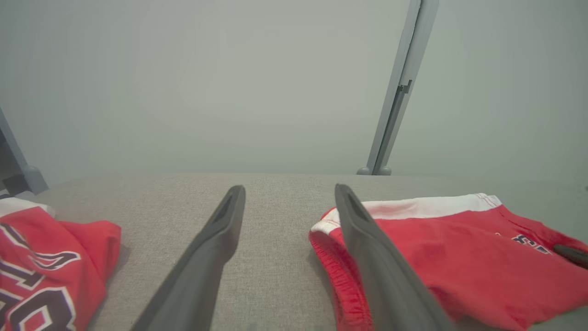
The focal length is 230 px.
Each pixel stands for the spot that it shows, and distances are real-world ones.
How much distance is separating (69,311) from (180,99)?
1.679 feet

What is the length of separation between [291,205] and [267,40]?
0.408 metres

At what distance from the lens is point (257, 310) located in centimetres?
17.5

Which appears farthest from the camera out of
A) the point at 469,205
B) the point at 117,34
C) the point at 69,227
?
the point at 117,34

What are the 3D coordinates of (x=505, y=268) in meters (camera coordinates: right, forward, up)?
(0.204, 0.208, -0.089)

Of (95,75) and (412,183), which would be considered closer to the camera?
(412,183)

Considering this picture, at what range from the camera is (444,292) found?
17.8 centimetres

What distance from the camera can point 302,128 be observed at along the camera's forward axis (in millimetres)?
624

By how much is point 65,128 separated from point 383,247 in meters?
0.780

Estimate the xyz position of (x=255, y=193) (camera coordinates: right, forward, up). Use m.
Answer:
(-0.054, 0.322, -0.025)

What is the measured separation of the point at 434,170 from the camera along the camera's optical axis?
754mm

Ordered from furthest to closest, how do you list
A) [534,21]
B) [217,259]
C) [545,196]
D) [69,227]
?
[534,21] → [545,196] → [69,227] → [217,259]

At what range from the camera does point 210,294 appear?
0.066 meters

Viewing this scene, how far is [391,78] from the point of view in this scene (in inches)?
23.12

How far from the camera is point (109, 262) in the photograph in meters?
0.184

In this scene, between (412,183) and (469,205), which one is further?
(412,183)

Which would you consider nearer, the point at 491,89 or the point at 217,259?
the point at 217,259

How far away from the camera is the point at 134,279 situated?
19.0 cm

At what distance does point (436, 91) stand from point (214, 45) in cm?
58.7

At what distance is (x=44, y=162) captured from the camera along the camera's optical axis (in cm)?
58.0

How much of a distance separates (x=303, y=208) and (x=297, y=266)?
0.093 metres

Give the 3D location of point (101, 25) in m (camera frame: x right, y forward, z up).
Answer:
(-0.403, 0.448, 0.318)

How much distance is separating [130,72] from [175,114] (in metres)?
0.127
